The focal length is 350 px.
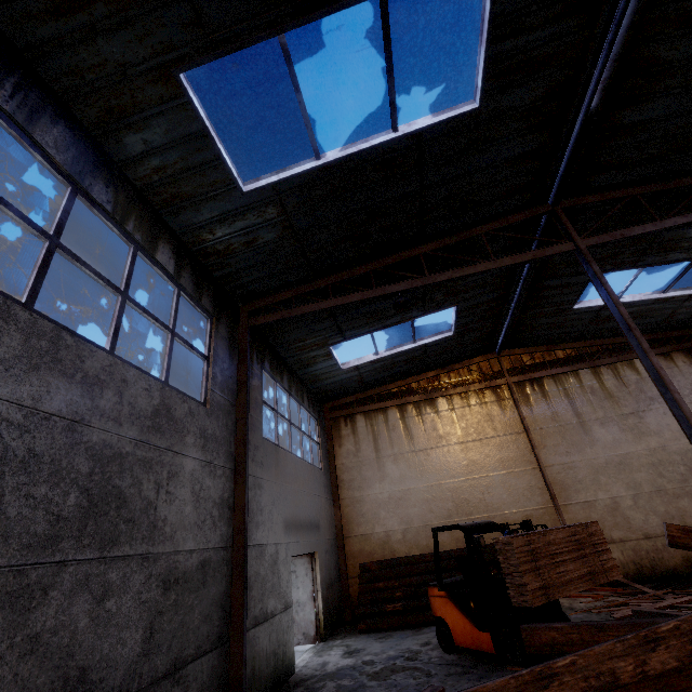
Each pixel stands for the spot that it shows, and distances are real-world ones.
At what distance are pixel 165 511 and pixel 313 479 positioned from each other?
7471 mm

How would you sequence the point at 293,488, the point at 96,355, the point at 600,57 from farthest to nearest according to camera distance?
1. the point at 293,488
2. the point at 600,57
3. the point at 96,355

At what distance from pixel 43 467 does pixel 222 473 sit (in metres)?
3.35

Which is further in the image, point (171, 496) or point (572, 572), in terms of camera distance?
point (572, 572)

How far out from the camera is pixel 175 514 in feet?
16.5

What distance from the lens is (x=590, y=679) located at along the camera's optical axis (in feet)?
8.61

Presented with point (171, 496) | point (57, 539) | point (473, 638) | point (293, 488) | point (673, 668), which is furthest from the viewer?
point (293, 488)

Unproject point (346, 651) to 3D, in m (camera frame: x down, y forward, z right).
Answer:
(7.55, 8.55, 0.01)

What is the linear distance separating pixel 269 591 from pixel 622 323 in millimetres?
8912

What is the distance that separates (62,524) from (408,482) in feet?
39.6

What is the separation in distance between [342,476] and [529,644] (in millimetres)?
11170

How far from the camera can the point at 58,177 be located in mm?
4426

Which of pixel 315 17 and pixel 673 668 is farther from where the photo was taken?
pixel 315 17

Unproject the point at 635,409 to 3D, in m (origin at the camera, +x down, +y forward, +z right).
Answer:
(2.41, 13.16, 11.00)

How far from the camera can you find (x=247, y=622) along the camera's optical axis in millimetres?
6203

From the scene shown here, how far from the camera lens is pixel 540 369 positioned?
14609mm

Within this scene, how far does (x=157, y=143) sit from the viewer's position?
210 inches

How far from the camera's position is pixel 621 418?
13117 millimetres

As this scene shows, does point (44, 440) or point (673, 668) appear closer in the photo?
point (673, 668)

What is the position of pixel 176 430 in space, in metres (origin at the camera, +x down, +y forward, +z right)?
(1.34, 5.45, -2.67)

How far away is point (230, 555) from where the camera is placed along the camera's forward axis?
6.16 metres

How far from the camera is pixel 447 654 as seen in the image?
7.34m

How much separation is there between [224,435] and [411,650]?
6.61 metres
